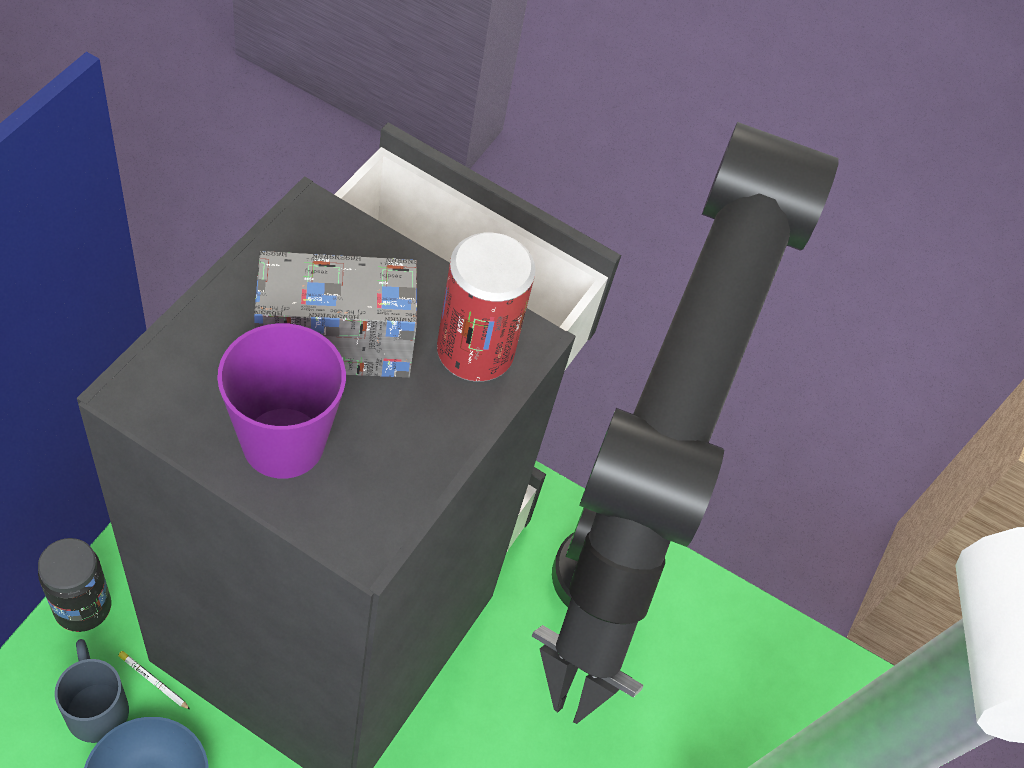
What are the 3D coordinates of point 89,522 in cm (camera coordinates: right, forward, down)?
(-73.2, 221.5, 24.0)

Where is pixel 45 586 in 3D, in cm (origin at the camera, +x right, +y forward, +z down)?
(-50.9, 139.4, 22.1)

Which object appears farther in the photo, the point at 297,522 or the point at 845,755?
the point at 845,755

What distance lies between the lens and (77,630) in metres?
1.472

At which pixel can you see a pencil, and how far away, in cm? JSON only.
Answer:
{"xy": [153, 679], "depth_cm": 145.7}

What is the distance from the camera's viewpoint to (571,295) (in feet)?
4.019

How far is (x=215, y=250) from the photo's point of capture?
2794 mm

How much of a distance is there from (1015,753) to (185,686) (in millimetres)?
1679

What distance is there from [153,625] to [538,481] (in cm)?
46.6

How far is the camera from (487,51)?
8.860 ft

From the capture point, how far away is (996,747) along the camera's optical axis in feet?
7.962

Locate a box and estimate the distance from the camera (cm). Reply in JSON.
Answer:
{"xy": [345, 305], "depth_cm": 99.1}

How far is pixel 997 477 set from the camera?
197.7 centimetres

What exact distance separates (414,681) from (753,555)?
53.02 inches

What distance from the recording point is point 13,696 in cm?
143.2

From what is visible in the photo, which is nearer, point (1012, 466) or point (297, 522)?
point (297, 522)

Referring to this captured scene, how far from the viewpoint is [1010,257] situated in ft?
10.225

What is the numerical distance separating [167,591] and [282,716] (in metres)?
0.197

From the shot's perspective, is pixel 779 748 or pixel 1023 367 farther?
pixel 1023 367
